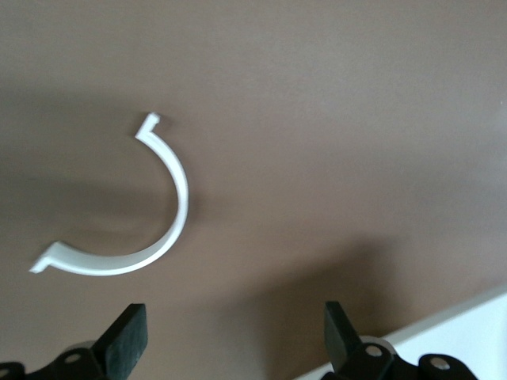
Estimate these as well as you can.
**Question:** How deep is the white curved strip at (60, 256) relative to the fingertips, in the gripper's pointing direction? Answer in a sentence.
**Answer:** To be level with the white curved strip at (60, 256), the gripper must still advance 6 in.

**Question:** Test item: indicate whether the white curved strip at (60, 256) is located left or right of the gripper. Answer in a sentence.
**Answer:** From the hand's current position, the white curved strip at (60, 256) is to the left.

